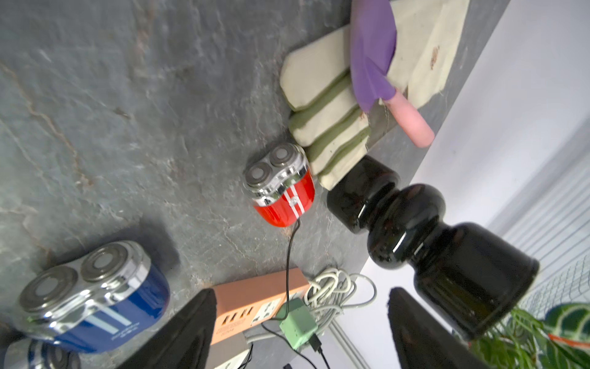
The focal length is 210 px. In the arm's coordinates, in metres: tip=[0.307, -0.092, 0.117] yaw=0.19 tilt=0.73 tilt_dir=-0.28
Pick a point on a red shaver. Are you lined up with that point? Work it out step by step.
Red shaver: pixel (281, 188)
Spot straight below the gripper: (212, 175)
Error right in the image: about 0.036 m
Error up in the image: about -0.008 m
Image right, in the arm's axes = (cos(yaw), sin(yaw)) = (cos(0.19), sin(0.19)) = (0.982, 0.189)
Image up, in the arm's axes = (-sin(yaw), cos(yaw)) = (-0.189, 0.982)
Move = error right * image right + error up * image up = 0.036 * (0.982, 0.189) + (-0.008) * (-0.189, 0.982) = (0.037, -0.001) m
New position = tip + move = (0.307, -0.092) + (0.037, -0.001) = (0.344, -0.093) m
Length of the move = sqrt(0.037^2 + (-0.001)^2) = 0.037 m
Lined up (within 0.02 m)? 0.037 >= 0.02, so no
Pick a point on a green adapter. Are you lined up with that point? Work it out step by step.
Green adapter: pixel (297, 323)
Spot straight below the gripper: (212, 175)
Error right in the image: about 0.024 m
Error up in the image: about -0.207 m
Image right, in the arm's axes = (cos(yaw), sin(yaw)) = (cos(0.19), sin(0.19)) = (0.982, 0.189)
Image up, in the arm's axes = (-sin(yaw), cos(yaw)) = (-0.189, 0.982)
Move = error right * image right + error up * image up = 0.024 * (0.982, 0.189) + (-0.207) * (-0.189, 0.982) = (0.063, -0.199) m
New position = tip + move = (0.307, -0.092) + (0.063, -0.199) = (0.370, -0.291) m
Length of the move = sqrt(0.063^2 + (-0.199)^2) = 0.209 m
Lined up (within 0.02 m)? 0.209 >= 0.02, so no
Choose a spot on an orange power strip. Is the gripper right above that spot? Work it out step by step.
Orange power strip: pixel (252, 296)
Spot straight below the gripper: (212, 175)
Error right in the image: about -0.010 m (measured in the arm's xy plane; from this camera angle, the point appears right of the landing spot)
Error up in the image: about -0.146 m
Image right, in the arm's axes = (cos(yaw), sin(yaw)) = (cos(0.19), sin(0.19)) = (0.982, 0.189)
Image up, in the arm's axes = (-sin(yaw), cos(yaw)) = (-0.189, 0.982)
Move = error right * image right + error up * image up = -0.010 * (0.982, 0.189) + (-0.146) * (-0.189, 0.982) = (0.018, -0.145) m
New position = tip + move = (0.307, -0.092) + (0.018, -0.145) = (0.325, -0.237) m
Length of the move = sqrt(0.018^2 + (-0.145)^2) = 0.146 m
Lined up (within 0.02 m)? 0.146 >= 0.02, so no
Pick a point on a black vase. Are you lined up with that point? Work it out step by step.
Black vase: pixel (415, 230)
Spot straight below the gripper: (212, 175)
Error right in the image: about 0.140 m
Error up in the image: about -0.071 m
Image right, in the arm's axes = (cos(yaw), sin(yaw)) = (cos(0.19), sin(0.19)) = (0.982, 0.189)
Image up, in the arm's axes = (-sin(yaw), cos(yaw)) = (-0.189, 0.982)
Move = error right * image right + error up * image up = 0.140 * (0.982, 0.189) + (-0.071) * (-0.189, 0.982) = (0.151, -0.043) m
New position = tip + move = (0.307, -0.092) + (0.151, -0.043) = (0.458, -0.135) m
Length of the move = sqrt(0.151^2 + (-0.043)^2) = 0.157 m
Lined up (within 0.02 m)? 0.157 >= 0.02, so no
